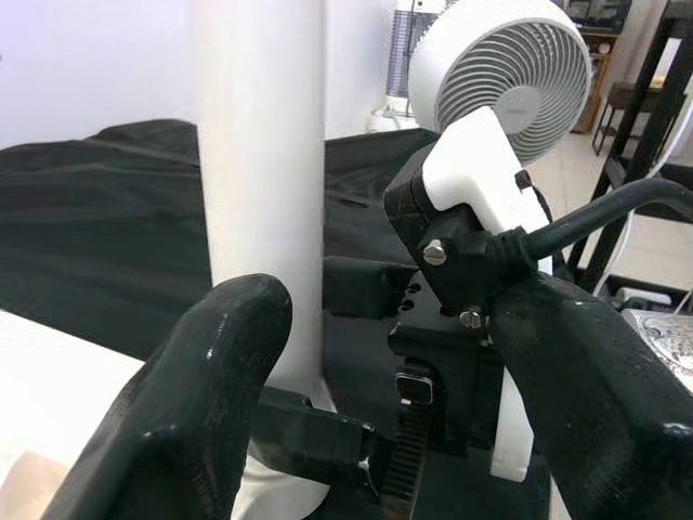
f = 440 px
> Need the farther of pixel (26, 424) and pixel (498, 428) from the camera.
pixel (26, 424)
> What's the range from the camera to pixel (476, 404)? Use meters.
0.128
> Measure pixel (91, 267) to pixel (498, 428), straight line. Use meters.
0.316
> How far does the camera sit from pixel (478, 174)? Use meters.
0.102
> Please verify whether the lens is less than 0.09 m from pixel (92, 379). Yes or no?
no
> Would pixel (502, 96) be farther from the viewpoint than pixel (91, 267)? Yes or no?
yes
